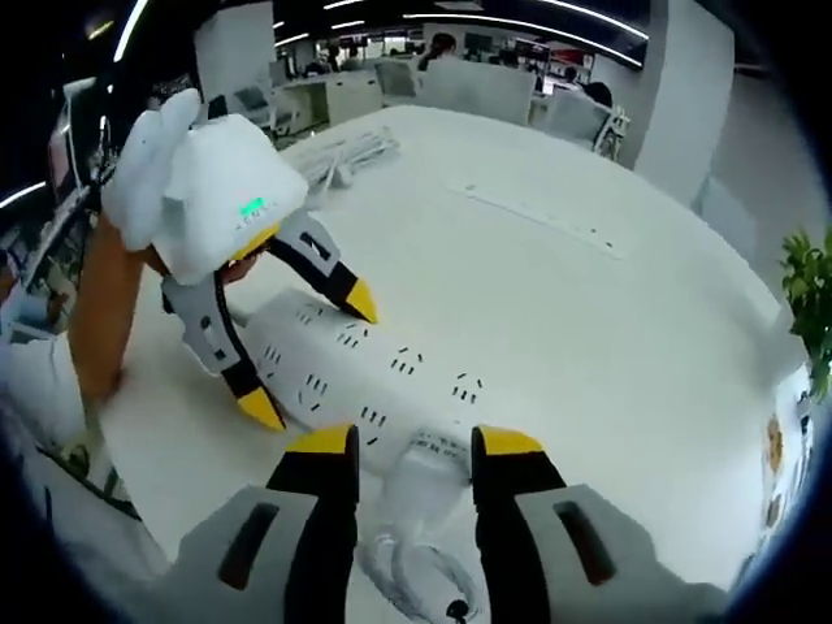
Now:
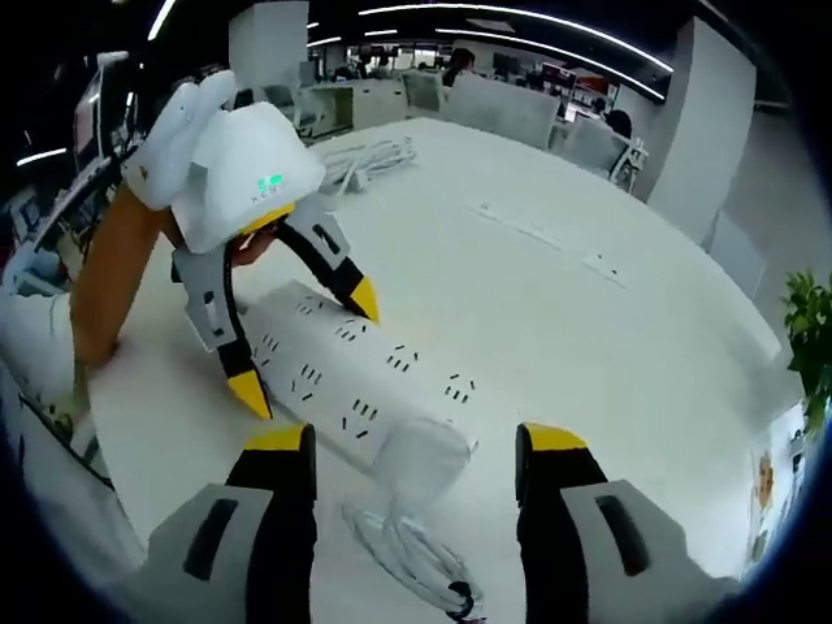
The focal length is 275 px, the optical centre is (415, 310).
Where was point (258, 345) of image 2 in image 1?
[260, 358]
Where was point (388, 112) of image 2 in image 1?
[363, 102]
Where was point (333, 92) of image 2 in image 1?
[306, 89]
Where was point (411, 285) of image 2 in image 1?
[407, 279]
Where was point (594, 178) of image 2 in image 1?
[578, 150]
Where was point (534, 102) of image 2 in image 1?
[511, 79]
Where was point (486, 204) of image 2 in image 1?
[474, 187]
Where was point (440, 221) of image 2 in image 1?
[428, 210]
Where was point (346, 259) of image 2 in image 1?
[338, 264]
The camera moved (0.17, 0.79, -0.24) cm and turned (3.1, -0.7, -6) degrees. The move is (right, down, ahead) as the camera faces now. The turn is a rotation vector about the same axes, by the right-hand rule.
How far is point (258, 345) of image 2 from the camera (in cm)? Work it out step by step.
In image 1: (260, 358)
Lens distortion: too large to triangulate
Depth ≈ 18.4 cm
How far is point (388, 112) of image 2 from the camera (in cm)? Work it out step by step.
In image 1: (363, 102)
Lens distortion: too large to triangulate
Depth ≈ 222.0 cm
